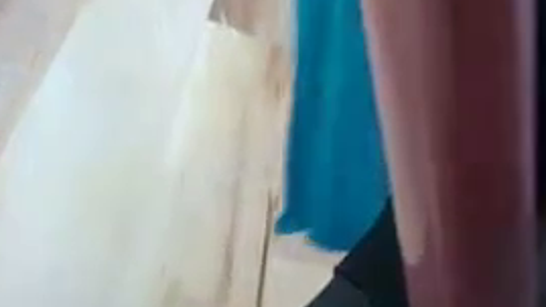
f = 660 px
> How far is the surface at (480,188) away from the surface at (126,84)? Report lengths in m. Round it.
Approximately 0.22 meters
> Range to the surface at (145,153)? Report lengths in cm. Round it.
Approximately 24 centimeters
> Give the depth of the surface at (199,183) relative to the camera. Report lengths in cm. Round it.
Approximately 24 centimeters
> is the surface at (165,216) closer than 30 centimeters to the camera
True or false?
True
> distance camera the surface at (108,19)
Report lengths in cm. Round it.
Approximately 28 centimeters
